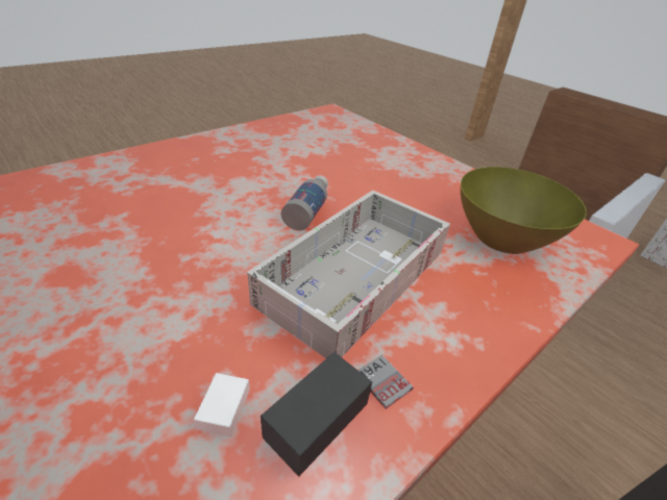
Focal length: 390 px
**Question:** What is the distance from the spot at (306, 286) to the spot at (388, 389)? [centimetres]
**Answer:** 18.5 centimetres.

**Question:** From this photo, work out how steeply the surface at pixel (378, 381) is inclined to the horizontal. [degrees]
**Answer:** 0°.

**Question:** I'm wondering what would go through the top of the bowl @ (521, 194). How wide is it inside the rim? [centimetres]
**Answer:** 19.5 centimetres.

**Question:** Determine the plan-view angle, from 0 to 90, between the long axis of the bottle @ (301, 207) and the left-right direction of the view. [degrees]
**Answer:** 72°.

